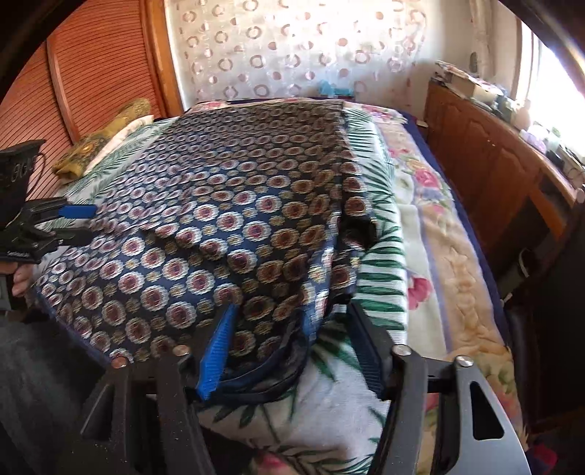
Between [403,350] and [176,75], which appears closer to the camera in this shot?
[403,350]

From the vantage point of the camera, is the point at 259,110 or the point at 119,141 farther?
the point at 119,141

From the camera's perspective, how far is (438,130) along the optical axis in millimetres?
1281

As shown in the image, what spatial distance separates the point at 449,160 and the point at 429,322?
1.412 meters

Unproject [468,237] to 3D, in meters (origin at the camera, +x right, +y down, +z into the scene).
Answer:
(0.453, -0.029, 0.451)

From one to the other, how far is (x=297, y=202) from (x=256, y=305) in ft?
0.245

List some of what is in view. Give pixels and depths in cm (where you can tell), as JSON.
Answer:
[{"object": "floral blanket", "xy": [439, 238], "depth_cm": 45.2}, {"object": "wooden cabinet", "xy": [494, 154]}, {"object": "yellow pillow", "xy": [106, 135]}]

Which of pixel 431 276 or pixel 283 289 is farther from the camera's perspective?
pixel 431 276

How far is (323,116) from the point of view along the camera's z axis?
0.694 feet

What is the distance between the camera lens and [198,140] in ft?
0.789

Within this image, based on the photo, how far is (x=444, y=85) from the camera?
1.051 meters

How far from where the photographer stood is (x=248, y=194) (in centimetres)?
16.2

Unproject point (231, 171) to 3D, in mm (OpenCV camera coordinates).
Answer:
(-52, -66, 183)

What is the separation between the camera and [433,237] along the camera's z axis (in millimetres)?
453

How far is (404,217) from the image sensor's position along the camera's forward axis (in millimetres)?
489

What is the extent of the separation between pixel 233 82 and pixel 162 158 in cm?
198.9

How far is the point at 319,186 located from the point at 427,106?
2.046 m

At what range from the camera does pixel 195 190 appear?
17.2 cm
